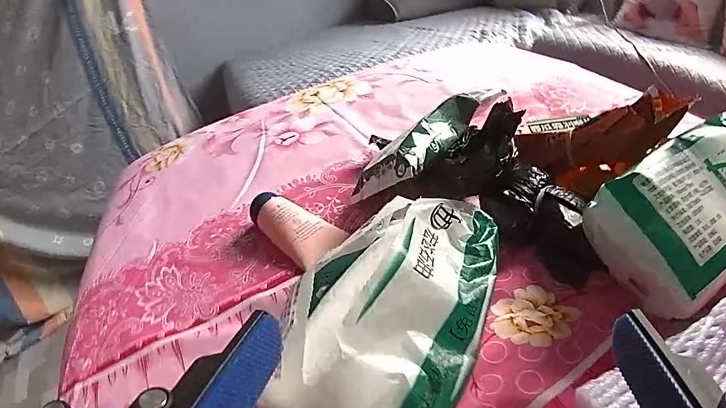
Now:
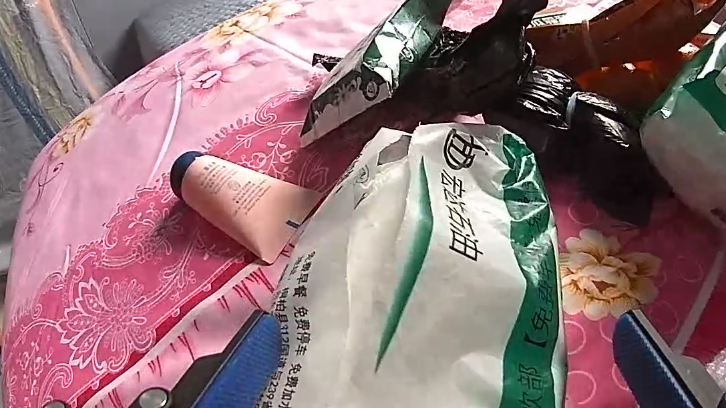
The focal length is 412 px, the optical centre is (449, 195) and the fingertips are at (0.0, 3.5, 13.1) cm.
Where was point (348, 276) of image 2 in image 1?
[352, 272]
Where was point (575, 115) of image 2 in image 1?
[541, 203]
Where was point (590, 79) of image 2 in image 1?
[575, 175]
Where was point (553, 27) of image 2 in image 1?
[545, 134]
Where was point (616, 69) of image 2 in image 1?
[592, 168]
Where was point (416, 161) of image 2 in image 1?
[409, 219]
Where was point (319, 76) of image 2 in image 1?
[373, 152]
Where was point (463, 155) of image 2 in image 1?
[444, 221]
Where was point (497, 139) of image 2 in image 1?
[471, 213]
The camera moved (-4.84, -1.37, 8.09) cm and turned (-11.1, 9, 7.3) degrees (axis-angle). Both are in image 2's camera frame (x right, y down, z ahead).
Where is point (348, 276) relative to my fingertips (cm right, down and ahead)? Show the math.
Match in image 1: (352, 272)
Lens distortion: small
With the camera's turn undone = (352, 272) rotated by (11.1, -9, -7.3) degrees = (289, 209)
Parallax in y = 209 - 276 = -67 px
Pixels from centre = 209 - 195 = 14 px
Depth = (focal length · move down - pixels from centre · move ahead) / parallax = (412 · (-1.37) - 14 · 8.09) / (-67) = (-564.44 - 113.26) / (-67) = -677.7 / (-67) = 10.1 cm
Right of the camera = (x - centre x) · depth / focal length = (348 - 449) · 10.1 / 412 = -2.5 cm
Down from the camera = (y - centre y) · depth / focal length = (276 - 195) · 10.1 / 412 = 2.0 cm
From the fingertips = (right, down, depth) - fingertips = (-2.5, 2.0, 10.1) - (0.0, 3.5, 13.1) = (-2.5, -1.5, -3.0) cm
If I closed now, would that point be between the fingertips? no
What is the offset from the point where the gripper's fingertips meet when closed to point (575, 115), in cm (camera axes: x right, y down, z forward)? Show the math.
Match in image 1: (541, 203)
Lens distortion: small
With the camera's turn undone = (541, 203) rotated by (11.1, -9, -7.3) degrees = (471, 116)
Parallax in x = 471 - 575 = -104 px
Pixels from centre = 471 - 449 = 22 px
Depth = (focal length · move right - pixels from centre · move ahead) / parallax = (412 · (-4.84) - 22 · 8.09) / (-104) = (-1994.08 - 177.98) / (-104) = -2172.06 / (-104) = 20.9 cm
Right of the camera ≈ 6.7 cm
Down from the camera ≈ -4.2 cm
From the fingertips = (right, down, depth) - fingertips = (6.7, -4.2, 20.9) - (0.0, 3.5, 13.1) = (6.7, -7.7, 7.8) cm
If I closed now, would that point be between the fingertips? no
